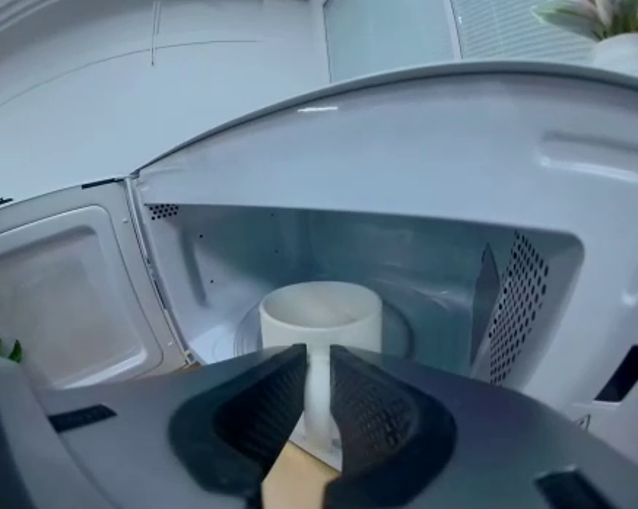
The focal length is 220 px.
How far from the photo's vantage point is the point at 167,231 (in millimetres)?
209

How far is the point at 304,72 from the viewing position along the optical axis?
1.478 meters

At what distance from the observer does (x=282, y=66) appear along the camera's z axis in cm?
141.7

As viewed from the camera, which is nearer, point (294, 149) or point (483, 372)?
point (294, 149)

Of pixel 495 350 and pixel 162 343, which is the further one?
pixel 162 343

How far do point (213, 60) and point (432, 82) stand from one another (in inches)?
81.64

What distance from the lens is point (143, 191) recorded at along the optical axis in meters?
0.171

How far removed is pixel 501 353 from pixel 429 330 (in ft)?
0.613

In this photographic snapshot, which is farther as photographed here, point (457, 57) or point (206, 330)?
point (457, 57)

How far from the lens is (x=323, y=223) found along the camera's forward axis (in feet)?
1.275

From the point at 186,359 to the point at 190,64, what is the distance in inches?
79.24

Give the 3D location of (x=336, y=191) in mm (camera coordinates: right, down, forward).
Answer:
(5, -17, 59)

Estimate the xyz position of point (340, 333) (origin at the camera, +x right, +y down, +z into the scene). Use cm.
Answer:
(1.2, 4.5, 12.2)

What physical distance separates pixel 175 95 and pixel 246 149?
1.946 metres

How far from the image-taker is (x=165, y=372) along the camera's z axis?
0.234m

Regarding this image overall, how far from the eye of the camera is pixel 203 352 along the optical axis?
0.787 feet

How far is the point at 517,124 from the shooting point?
29 mm

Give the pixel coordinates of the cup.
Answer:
[320,317]
